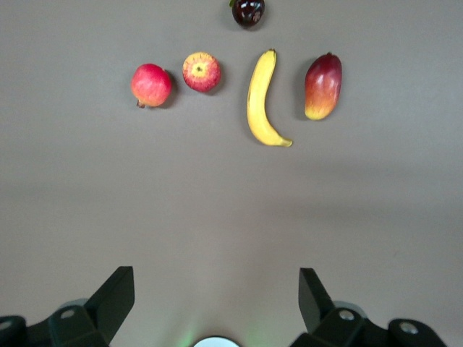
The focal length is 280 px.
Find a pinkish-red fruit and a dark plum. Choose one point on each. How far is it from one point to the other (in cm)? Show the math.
Pinkish-red fruit: pixel (151, 85), depth: about 52.3 cm
Dark plum: pixel (247, 11), depth: about 50.5 cm
Gap in the image plane: about 22.1 cm
Depth gap = 52.3 - 50.5 = 1.8 cm
Total distance = sqrt(gap in the image plane^2 + depth gap^2) = sqrt(22.1^2 + 1.8^2) = 22.2 cm
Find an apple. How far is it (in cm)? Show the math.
Pixel: (202, 71)
Edge pixels: (201, 52), (201, 92)
Size in the image = 92 - 52 = 40 px
Real size: about 7.0 cm
Depth = focal length * real size / size in the image = 280 * 7.0 / 40 = 49.0 cm
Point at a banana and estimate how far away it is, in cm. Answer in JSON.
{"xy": [262, 97], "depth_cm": 54.3}
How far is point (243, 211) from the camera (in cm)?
62.8
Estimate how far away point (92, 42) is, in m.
0.580
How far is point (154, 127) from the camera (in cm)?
60.6
